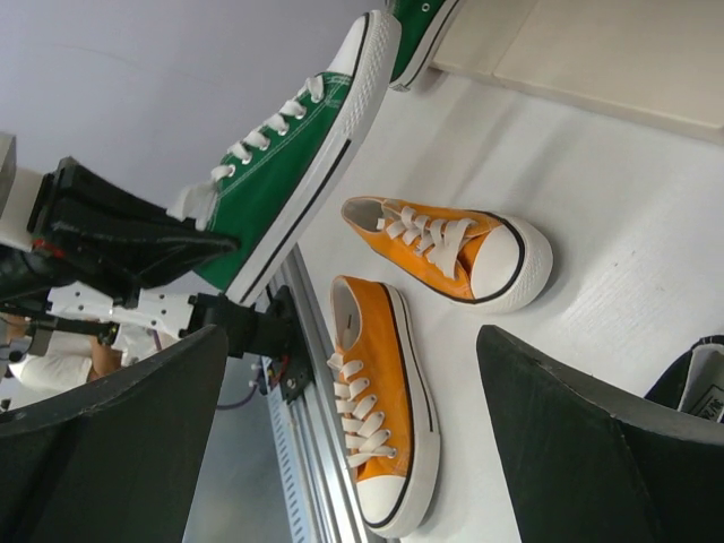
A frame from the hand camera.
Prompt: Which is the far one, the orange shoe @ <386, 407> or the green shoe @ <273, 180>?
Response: The orange shoe.

